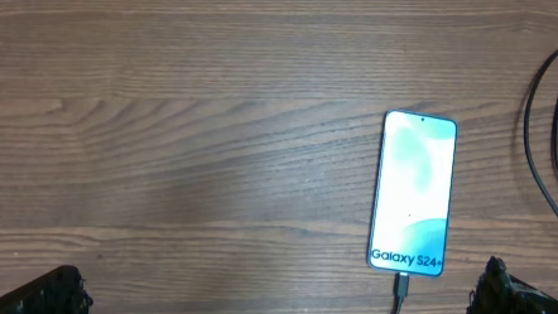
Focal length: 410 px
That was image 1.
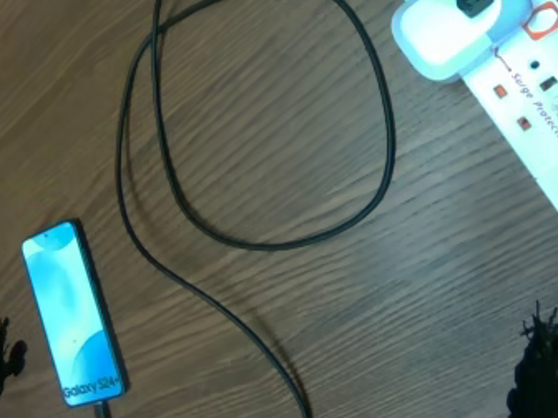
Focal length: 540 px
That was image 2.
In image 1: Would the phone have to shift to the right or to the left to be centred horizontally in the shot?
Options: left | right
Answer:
left
